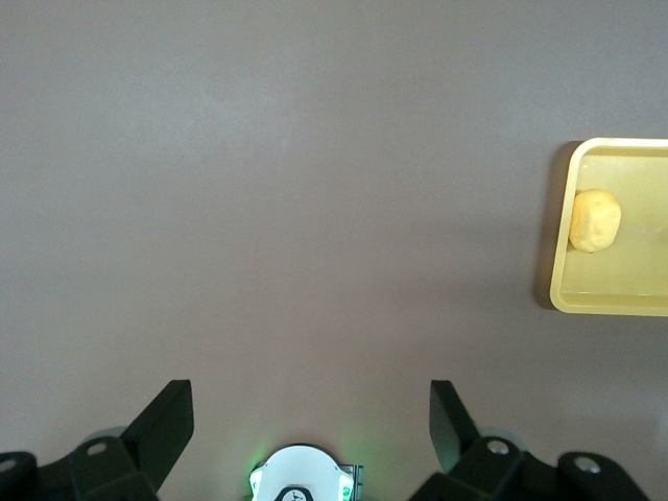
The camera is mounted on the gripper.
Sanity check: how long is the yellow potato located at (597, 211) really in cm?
Physically, the yellow potato located at (597, 211) is about 8.7 cm in length.

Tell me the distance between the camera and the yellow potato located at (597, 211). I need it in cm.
The z-distance from the camera to the yellow potato located at (597, 211) is 55.9 cm.

